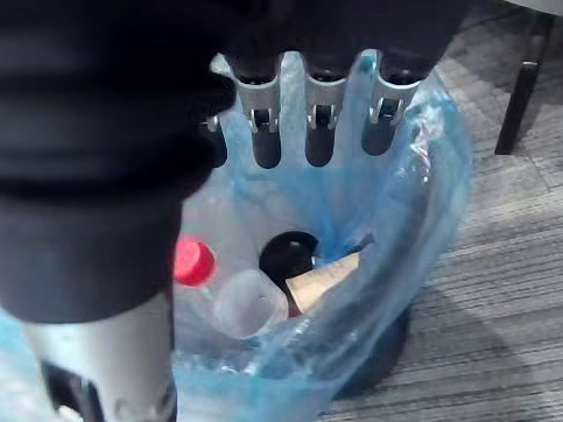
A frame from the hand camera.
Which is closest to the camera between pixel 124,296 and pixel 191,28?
Pixel 191,28 is in front.
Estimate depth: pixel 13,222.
Close to 2.6 in.
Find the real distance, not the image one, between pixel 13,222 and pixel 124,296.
About 1.2 in apart.
